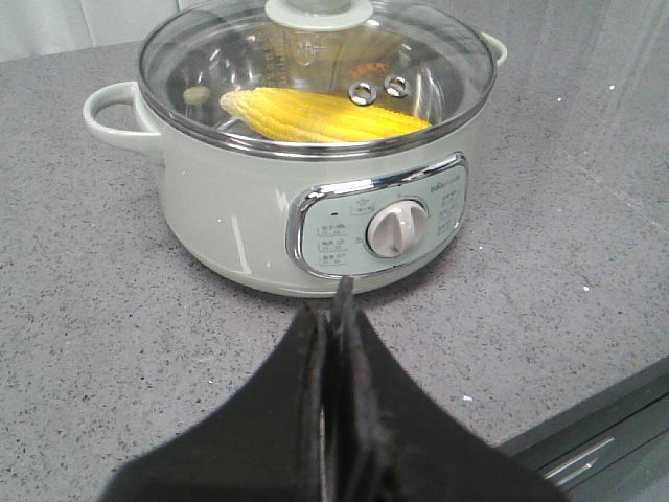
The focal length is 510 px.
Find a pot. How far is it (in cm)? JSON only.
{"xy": [315, 178], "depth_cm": 27.9}
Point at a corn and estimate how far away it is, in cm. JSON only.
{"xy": [325, 116], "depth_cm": 38.2}
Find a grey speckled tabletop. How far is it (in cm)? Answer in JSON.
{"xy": [95, 346], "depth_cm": 33.7}
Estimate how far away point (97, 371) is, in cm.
32.4
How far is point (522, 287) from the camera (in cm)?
38.0
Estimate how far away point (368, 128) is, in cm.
36.8
